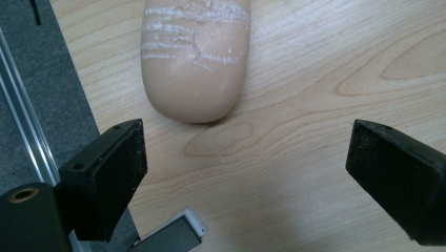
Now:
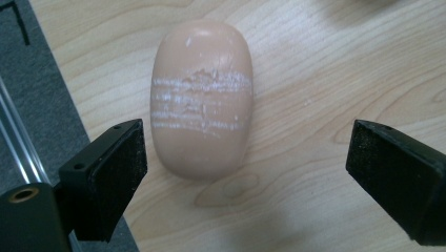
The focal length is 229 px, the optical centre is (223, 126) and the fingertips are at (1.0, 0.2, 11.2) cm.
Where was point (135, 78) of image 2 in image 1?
[129, 17]
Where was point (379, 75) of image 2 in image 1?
[390, 22]
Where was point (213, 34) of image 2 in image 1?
out of view
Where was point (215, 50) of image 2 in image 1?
out of view
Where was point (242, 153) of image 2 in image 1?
[235, 93]
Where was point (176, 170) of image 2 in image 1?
[165, 109]
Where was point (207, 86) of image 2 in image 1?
[200, 14]
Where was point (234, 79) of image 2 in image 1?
[229, 9]
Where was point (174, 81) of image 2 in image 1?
[165, 9]
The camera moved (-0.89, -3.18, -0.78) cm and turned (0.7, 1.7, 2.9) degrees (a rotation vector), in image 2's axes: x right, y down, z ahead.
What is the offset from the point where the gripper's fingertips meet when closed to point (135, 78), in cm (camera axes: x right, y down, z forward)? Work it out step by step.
Match in image 1: (129, 17)
Lens distortion: small
Corrected for the turn = (129, 17) rotated by (-0.7, -1.7, -2.9) degrees = (116, 24)
Disparity in y = 24 - 78 = -54 px
Pixels from centre = 24 - 126 = -102 px
Depth = (focal length × move down - pixels from centre × move ahead) / disparity = (229 × (-3.18) - (-102) × (-0.78)) / (-54) = (-728.22 - 79.56) / (-54) = -807.78 / (-54) = 15.0 cm
Right of the camera = (x - centre x) × depth / focal length = (135 - 223) × 15.0 / 229 = -5.8 cm
Down from the camera = (y - centre y) × depth / focal length = (78 - 126) × 15.0 / 229 = -3.1 cm
From the fingertips = (right, down, depth) - fingertips = (-5.8, -3.1, 15.0) - (1.0, 0.2, 11.2) = (-6.8, -3.3, 3.8) cm
Between the fingers? no
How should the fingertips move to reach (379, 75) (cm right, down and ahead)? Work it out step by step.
Match in image 1: (390, 22)
Lens distortion: small
Corrected for the turn = (390, 22) rotated by (-0.7, -1.7, -2.9) degrees = (374, 20)
Disparity in y = 20 - 75 = -55 px
Pixels from centre = 20 - 126 = -106 px
Depth = (focal length × move down - pixels from centre × move ahead) / disparity = (229 × (-3.18) - (-106) × (-0.78)) / (-55) = (-728.22 - 82.68) / (-55) = -810.9 / (-55) = 14.7 cm
Right of the camera = (x - centre x) × depth / focal length = (379 - 223) × 14.7 / 229 = 10.0 cm
Down from the camera = (y - centre y) × depth / focal length = (75 - 126) × 14.7 / 229 = -3.3 cm
From the fingertips = (right, down, depth) - fingertips = (10.0, -3.3, 14.7) - (1.0, 0.2, 11.2) = (9.0, -3.5, 3.5) cm
Between the fingers? no
